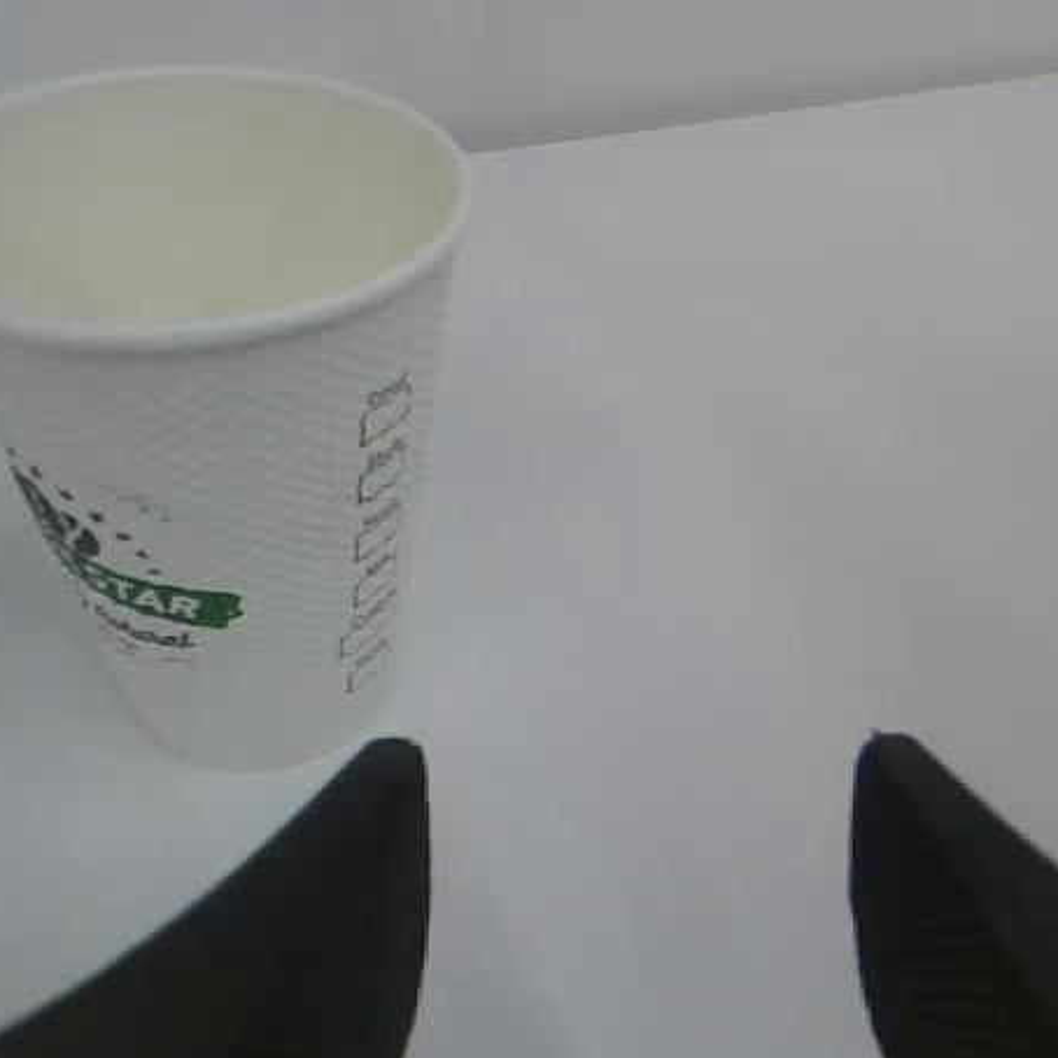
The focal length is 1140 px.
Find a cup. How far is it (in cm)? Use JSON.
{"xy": [203, 418], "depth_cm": 16.0}
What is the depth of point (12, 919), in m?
0.204
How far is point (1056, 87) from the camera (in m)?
0.558
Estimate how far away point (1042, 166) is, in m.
0.487
